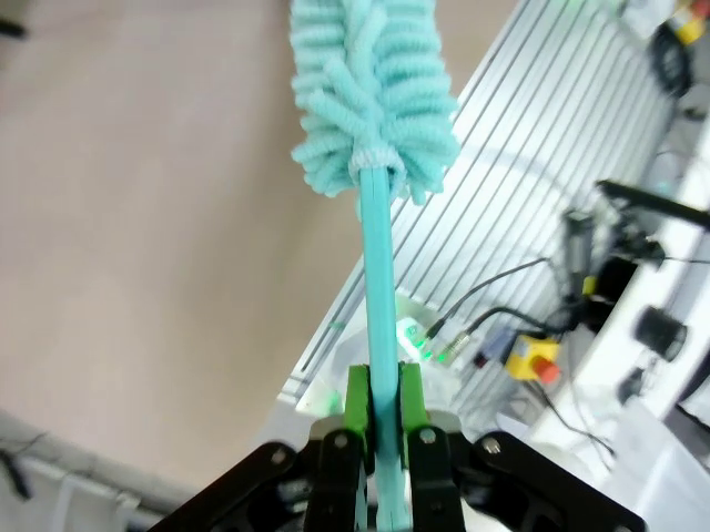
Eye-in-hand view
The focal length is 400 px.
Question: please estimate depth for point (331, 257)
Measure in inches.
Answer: approximately 15.3 in

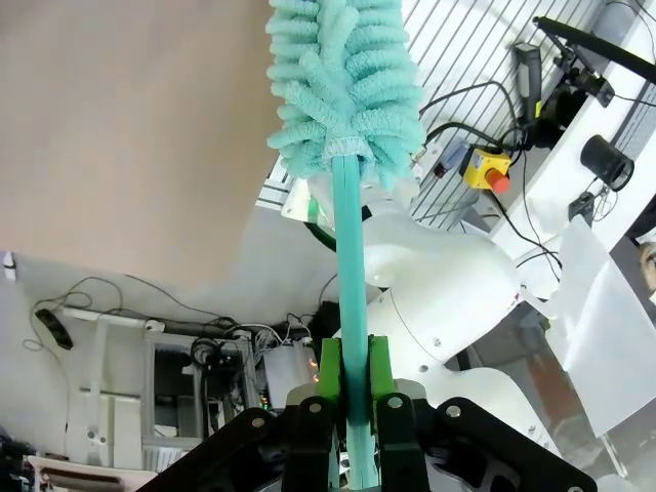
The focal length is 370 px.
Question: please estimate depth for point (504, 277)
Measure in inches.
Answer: approximately 14.5 in

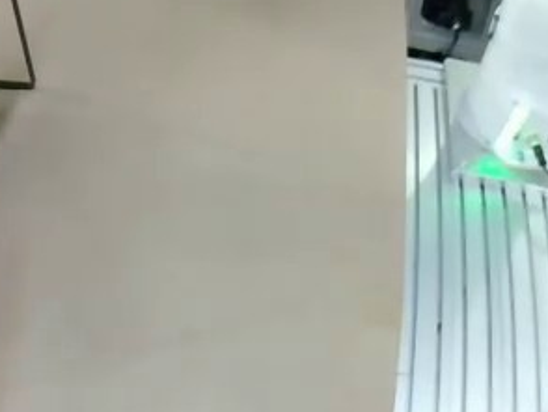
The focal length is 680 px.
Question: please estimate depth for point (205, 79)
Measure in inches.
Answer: approximately 29.6 in

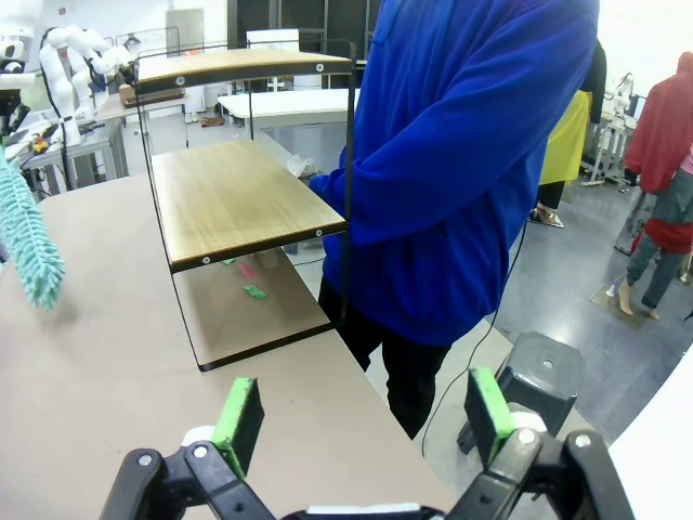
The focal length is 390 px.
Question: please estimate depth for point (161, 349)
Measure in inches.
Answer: approximately 18.9 in

